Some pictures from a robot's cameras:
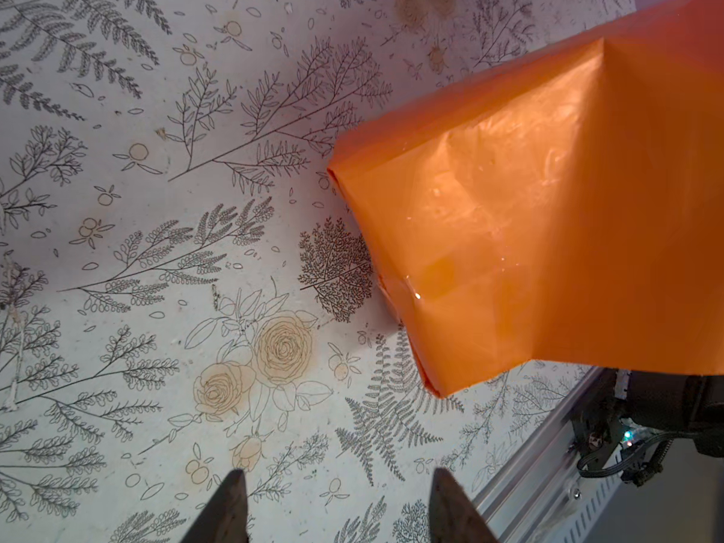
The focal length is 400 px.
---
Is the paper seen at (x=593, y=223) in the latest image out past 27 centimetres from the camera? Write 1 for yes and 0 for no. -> 0
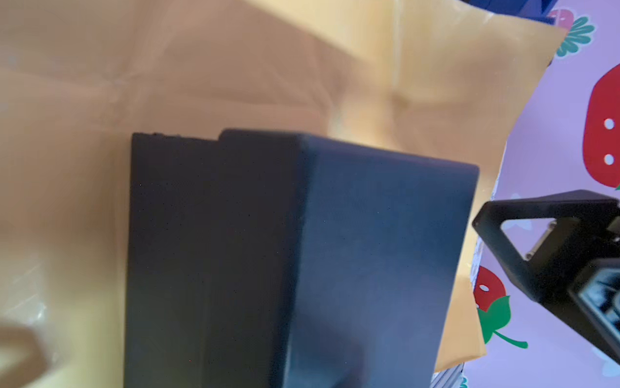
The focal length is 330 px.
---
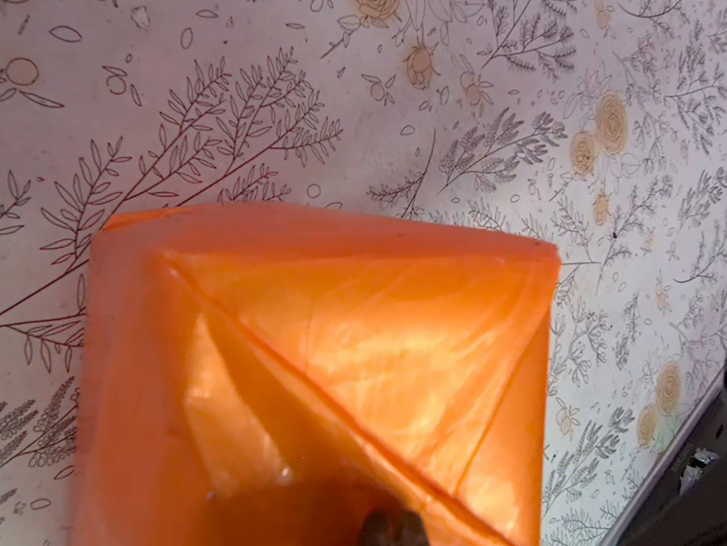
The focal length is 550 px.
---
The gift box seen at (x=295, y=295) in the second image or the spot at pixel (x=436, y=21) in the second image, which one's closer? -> The gift box seen at (x=295, y=295) in the second image.
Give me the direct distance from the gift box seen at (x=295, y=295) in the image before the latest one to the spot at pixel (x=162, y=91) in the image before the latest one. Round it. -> Around 9 centimetres.
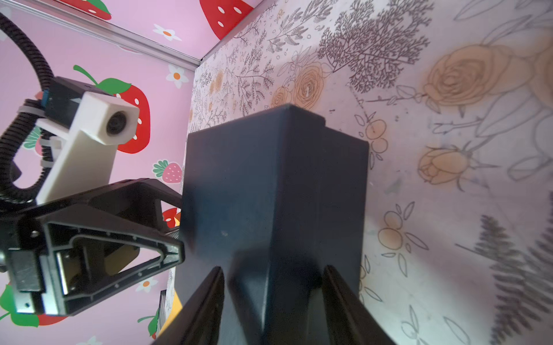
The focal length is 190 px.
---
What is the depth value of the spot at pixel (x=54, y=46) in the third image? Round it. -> The depth is 18 centimetres.
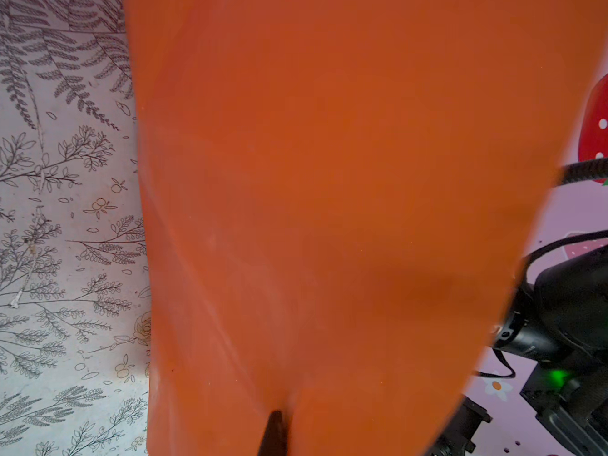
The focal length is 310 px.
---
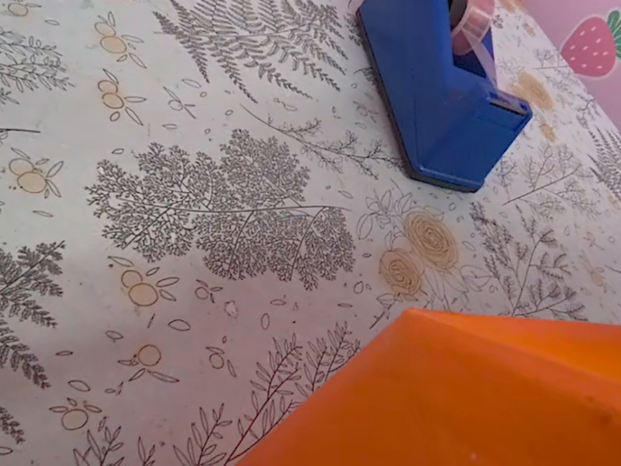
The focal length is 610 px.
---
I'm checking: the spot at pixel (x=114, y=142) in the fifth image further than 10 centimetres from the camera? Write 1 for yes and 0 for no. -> 1
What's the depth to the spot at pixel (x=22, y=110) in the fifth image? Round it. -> The camera is 17 centimetres from the spot at pixel (x=22, y=110) in the fifth image.
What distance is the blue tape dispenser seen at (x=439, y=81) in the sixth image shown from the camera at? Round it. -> The depth is 37 centimetres.
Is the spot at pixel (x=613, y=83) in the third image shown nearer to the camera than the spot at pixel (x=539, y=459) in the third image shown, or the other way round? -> The spot at pixel (x=539, y=459) in the third image shown is the nearer one.
